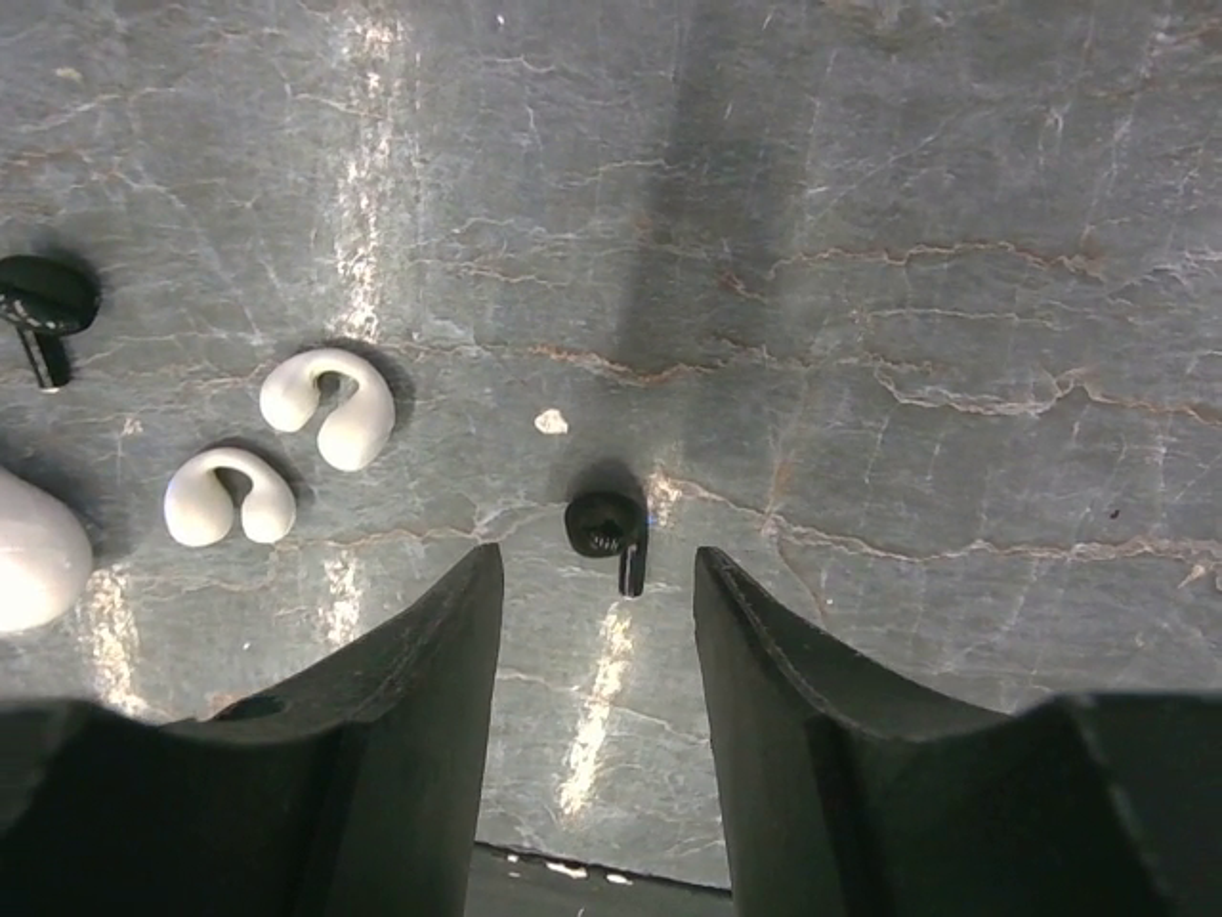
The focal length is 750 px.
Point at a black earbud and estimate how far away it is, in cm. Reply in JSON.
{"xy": [611, 530], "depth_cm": 16.7}
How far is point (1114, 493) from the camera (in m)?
0.168
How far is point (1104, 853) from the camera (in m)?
0.033
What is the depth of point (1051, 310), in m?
0.149
